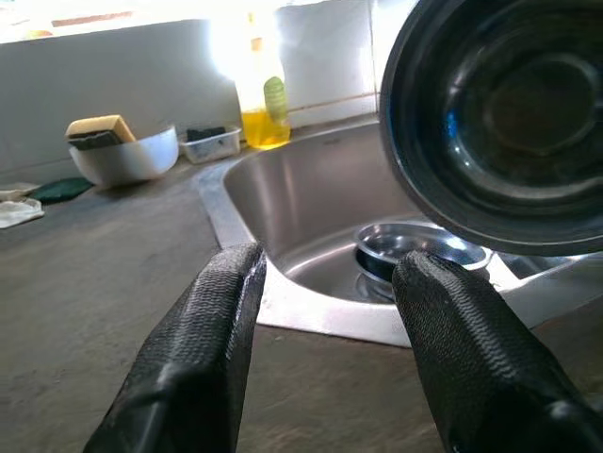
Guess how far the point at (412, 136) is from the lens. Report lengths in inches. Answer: Somewhere near 9.1 in.
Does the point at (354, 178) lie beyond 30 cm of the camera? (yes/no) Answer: Yes
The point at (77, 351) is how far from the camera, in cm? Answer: About 20.5 cm from the camera.
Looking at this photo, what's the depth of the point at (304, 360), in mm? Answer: 169 mm, roughly.
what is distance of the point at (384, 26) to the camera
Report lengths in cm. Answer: 65.6 cm.
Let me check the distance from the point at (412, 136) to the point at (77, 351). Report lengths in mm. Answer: Roughly 224 mm.
